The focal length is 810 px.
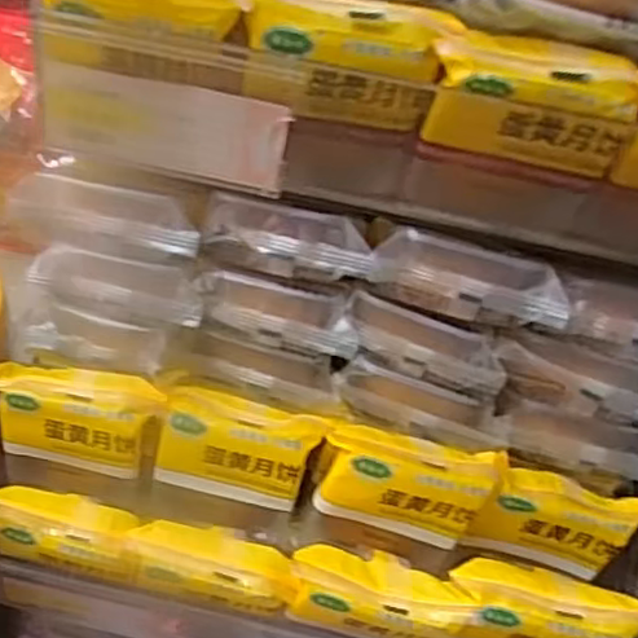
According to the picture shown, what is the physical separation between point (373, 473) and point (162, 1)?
200 millimetres

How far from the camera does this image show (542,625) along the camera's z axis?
1.141ft

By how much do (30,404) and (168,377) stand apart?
0.067 meters

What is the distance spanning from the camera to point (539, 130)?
0.309 m

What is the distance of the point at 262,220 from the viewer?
348 mm

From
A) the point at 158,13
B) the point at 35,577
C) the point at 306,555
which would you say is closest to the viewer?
the point at 158,13

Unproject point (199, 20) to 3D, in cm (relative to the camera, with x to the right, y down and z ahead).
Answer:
(-4.3, -10.3, 28.7)

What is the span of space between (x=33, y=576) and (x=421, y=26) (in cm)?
29.5

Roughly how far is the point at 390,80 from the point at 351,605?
207 millimetres

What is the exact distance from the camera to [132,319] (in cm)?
35.7

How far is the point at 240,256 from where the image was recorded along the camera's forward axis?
0.357 m

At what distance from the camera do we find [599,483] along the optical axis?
0.405 metres

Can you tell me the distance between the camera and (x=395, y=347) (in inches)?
14.40

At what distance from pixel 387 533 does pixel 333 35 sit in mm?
210

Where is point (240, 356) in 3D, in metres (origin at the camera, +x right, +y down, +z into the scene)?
(-0.038, 0.018, 0.382)

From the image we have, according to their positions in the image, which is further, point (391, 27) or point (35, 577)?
point (35, 577)

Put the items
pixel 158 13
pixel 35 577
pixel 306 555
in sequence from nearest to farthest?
pixel 158 13 < pixel 306 555 < pixel 35 577

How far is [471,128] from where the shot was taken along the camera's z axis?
309 millimetres

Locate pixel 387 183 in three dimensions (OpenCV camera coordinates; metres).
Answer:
(0.025, -0.052, 0.335)

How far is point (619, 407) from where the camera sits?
37.2 cm

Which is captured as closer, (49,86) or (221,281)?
(49,86)

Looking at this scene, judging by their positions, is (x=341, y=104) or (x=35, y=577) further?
(x=35, y=577)

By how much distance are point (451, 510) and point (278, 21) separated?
0.688 feet
